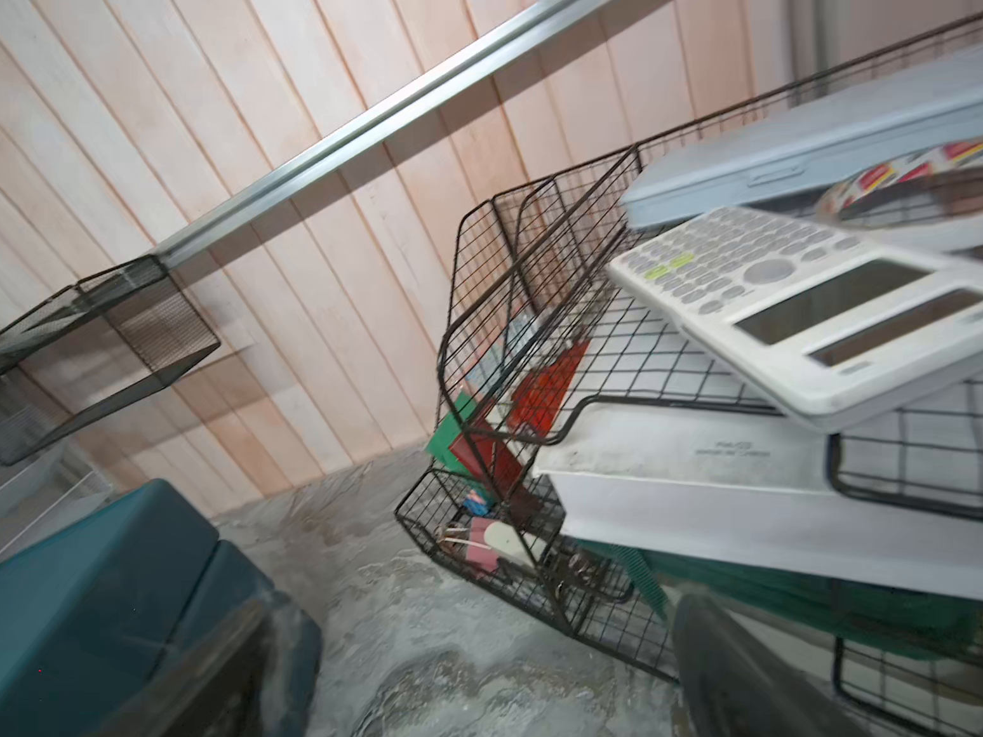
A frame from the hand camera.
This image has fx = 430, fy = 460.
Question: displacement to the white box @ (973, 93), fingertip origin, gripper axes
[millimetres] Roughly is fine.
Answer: 230 mm to the right, 109 mm up, 174 mm forward

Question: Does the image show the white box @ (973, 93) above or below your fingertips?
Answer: above

